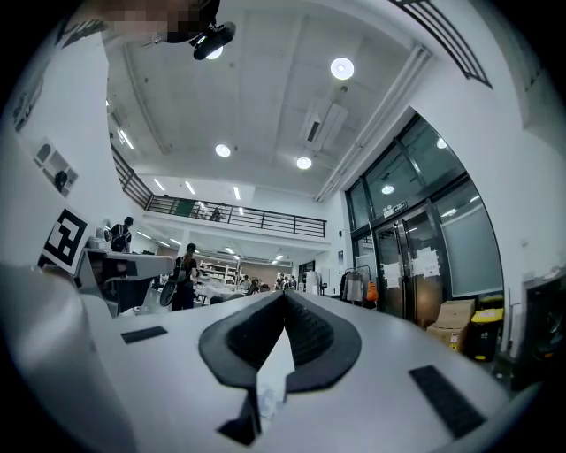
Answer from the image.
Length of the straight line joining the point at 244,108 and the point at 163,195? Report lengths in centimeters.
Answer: Straight line: 493.8cm.
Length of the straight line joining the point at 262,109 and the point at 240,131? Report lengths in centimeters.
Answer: Straight line: 116.8cm.
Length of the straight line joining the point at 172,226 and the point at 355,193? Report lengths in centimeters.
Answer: Straight line: 704.2cm.
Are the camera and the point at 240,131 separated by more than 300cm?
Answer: yes
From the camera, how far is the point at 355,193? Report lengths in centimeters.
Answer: 449.0cm or so.
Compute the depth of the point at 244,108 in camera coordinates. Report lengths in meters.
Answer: About 3.478m.
